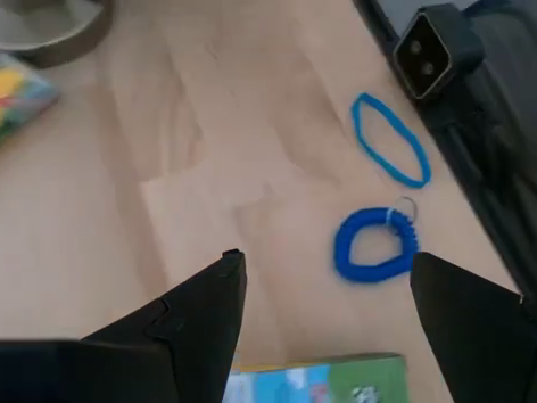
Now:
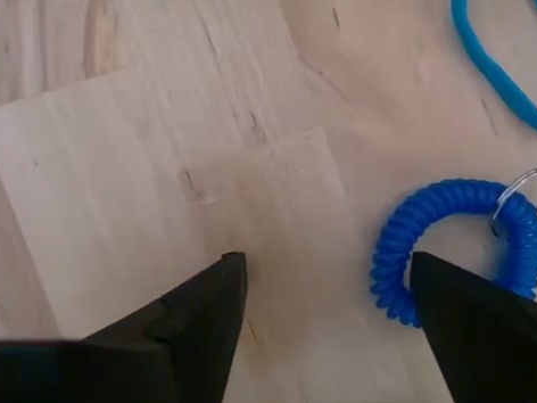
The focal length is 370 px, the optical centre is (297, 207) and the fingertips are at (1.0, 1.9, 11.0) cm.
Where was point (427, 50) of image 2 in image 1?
[347, 151]
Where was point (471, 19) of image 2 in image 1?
[366, 137]
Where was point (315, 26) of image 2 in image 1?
[295, 145]
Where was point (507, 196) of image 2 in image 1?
[391, 212]
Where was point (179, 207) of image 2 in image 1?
[231, 226]
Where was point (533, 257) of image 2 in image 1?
[408, 239]
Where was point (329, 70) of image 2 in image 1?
[302, 163]
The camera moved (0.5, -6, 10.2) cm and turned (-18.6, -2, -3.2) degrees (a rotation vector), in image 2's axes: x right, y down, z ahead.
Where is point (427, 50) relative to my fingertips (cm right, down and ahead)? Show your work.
Same point in image 1: (347, 151)
Lens distortion: small
Without the rotation = (347, 151) rotated by (18.6, 2, 3.2) degrees = (374, 20)
Parallax in x = 374 - 427 = -53 px
Pixels from centre = 374 - 297 = 77 px
Depth = (focal length × move right - pixels from centre × move ahead) / parallax = (370 × 0.5 - 77 × 10.2) / (-53) = (185 - 785.4) / (-53) = -600.4 / (-53) = 11.3 cm
Right of the camera = (x - centre x) × depth / focal length = (427 - 297) × 11.3 / 370 = 4.0 cm
Down from the camera = (y - centre y) × depth / focal length = (50 - 207) × 11.3 / 370 = -4.8 cm
From the fingertips = (right, down, depth) - fingertips = (4.0, -4.8, 11.3) - (1.0, 1.9, 11.0) = (3.0, -6.7, 0.3) cm
Between the fingers? no
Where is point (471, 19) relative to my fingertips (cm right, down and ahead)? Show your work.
Same point in image 1: (366, 137)
Lens distortion: small
Without the rotation = (366, 137) rotated by (18.6, 2, 3.2) degrees = (397, 3)
Parallax in x = 397 - 471 = -74 px
Pixels from centre = 397 - 297 = 100 px
Depth = (focal length × move right - pixels from centre × move ahead) / parallax = (370 × 0.5 - 100 × 10.2) / (-74) = (185 - 1020) / (-74) = -835 / (-74) = 11.3 cm
Right of the camera = (x - centre x) × depth / focal length = (471 - 297) × 11.3 / 370 = 5.3 cm
Down from the camera = (y - centre y) × depth / focal length = (19 - 207) × 11.3 / 370 = -5.7 cm
From the fingertips = (right, down, depth) - fingertips = (5.3, -5.7, 11.3) - (1.0, 1.9, 11.0) = (4.3, -7.6, 0.3) cm
Between the fingers? no
